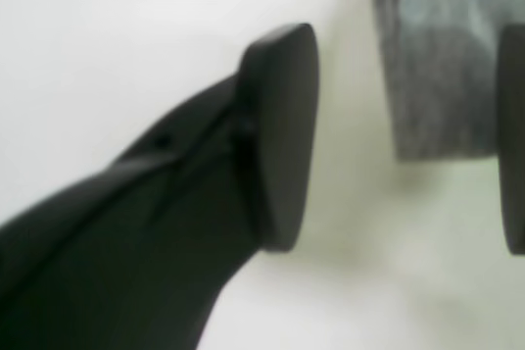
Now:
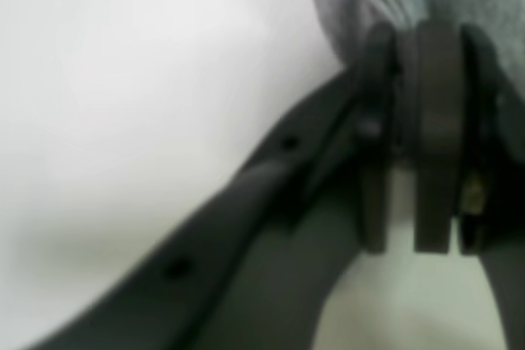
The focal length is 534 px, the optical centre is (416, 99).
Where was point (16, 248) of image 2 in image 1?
hidden
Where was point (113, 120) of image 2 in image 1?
hidden
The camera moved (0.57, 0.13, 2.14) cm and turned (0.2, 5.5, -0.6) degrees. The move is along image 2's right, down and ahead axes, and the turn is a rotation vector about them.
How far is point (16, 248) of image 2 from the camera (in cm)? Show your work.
In image 1: hidden, so can't triangulate
Depth by eye ≈ 11.1 cm
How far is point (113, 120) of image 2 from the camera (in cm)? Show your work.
In image 1: hidden, so can't triangulate
Depth by eye ≈ 11.5 cm
